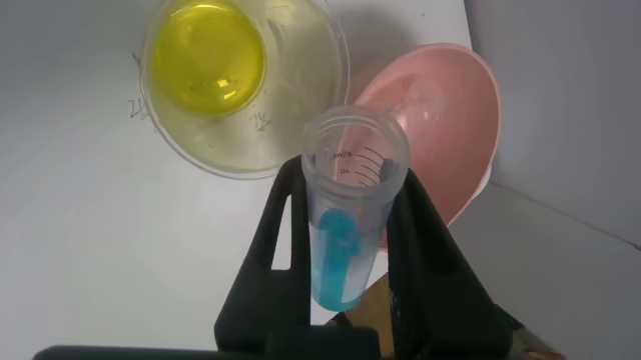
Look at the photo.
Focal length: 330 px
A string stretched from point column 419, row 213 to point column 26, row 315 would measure 27.1 cm.
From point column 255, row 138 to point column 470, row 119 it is 17.1 cm.
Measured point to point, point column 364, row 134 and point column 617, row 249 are 34.8 cm apart.
